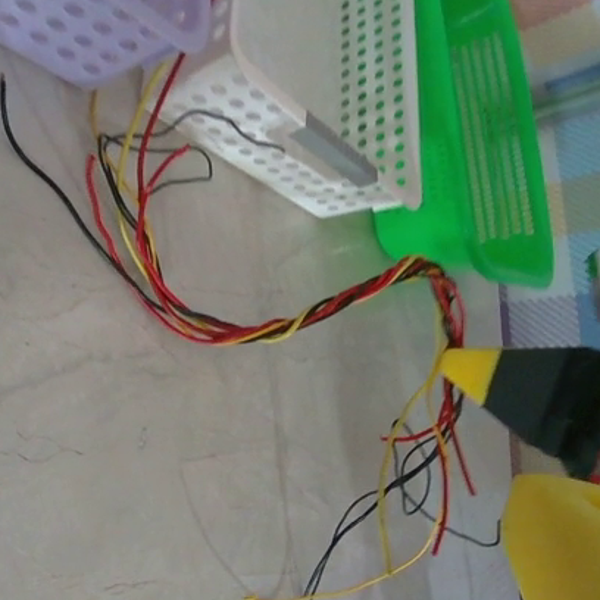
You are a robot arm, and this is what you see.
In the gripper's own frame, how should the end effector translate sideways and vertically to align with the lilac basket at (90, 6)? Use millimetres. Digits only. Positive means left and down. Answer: (+54, -73)
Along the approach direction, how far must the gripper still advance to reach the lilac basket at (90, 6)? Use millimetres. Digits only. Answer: 203
